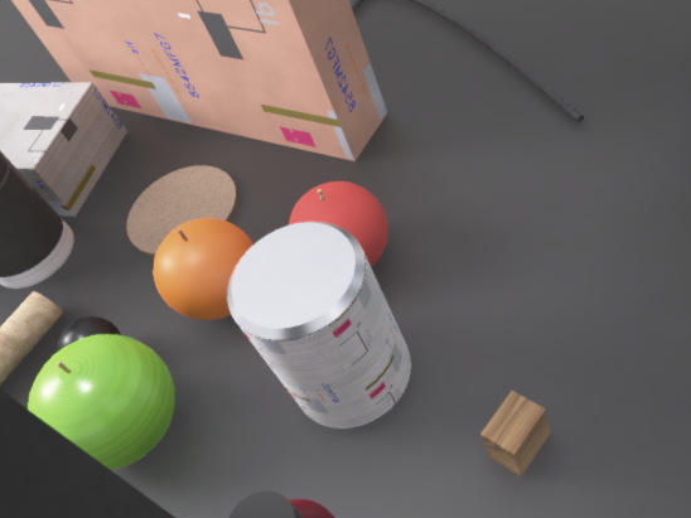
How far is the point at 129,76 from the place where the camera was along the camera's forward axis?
2.215ft

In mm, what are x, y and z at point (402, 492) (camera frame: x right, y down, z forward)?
(32, 129, 436)

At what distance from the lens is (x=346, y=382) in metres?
0.425

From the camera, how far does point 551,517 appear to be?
1.320ft

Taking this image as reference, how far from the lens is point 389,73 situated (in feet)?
2.154

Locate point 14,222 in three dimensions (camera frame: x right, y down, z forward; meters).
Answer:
(-0.231, -0.026, 0.586)

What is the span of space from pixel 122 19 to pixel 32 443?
421 mm

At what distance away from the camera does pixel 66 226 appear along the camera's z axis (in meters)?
0.640

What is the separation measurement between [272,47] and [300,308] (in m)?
0.226

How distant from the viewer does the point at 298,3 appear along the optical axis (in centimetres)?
50.4

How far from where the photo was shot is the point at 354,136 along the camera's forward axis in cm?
59.6

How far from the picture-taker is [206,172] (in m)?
0.640

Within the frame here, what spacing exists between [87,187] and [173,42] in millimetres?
147

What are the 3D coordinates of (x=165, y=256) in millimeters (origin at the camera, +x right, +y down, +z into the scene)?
(-112, -2, 515)

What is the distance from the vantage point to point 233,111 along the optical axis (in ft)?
2.085
